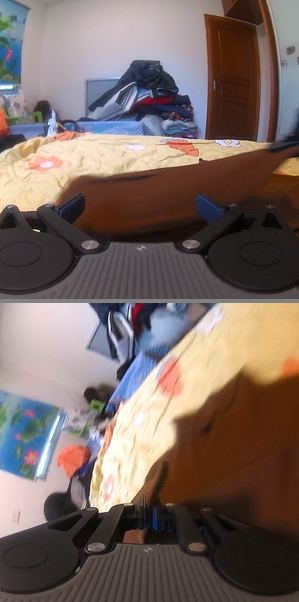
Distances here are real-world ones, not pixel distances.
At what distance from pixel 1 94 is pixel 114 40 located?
175.6 centimetres

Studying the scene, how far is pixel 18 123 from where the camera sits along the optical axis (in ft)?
5.451

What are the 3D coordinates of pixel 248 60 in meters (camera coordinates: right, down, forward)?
(1.550, -1.391, 2.093)

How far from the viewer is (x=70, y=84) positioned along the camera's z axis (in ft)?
7.684

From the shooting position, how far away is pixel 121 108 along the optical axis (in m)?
1.714

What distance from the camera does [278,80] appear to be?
1107 mm

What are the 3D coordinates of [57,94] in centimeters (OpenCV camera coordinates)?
(-146.9, -89.7, 239.2)

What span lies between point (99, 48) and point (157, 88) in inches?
48.20

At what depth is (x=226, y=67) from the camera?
7.074 feet

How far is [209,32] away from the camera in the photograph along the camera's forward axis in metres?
2.022

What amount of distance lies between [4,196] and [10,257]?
0.274 meters

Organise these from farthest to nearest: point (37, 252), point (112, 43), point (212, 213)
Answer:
point (112, 43), point (212, 213), point (37, 252)

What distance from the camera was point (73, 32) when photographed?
2.086 meters

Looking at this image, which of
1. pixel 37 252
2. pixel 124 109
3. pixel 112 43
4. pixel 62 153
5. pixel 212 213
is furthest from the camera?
pixel 112 43

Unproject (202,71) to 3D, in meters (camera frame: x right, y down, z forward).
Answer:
(0.760, -1.109, 2.208)

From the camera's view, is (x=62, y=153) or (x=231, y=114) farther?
(x=231, y=114)

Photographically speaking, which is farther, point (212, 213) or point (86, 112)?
point (86, 112)

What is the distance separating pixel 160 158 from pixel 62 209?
34.0 cm

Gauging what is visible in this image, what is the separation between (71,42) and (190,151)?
2.724m

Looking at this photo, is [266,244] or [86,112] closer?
[266,244]

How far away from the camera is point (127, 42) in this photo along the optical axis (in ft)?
6.989

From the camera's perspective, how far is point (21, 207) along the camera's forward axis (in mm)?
199

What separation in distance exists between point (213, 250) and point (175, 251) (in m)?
0.014
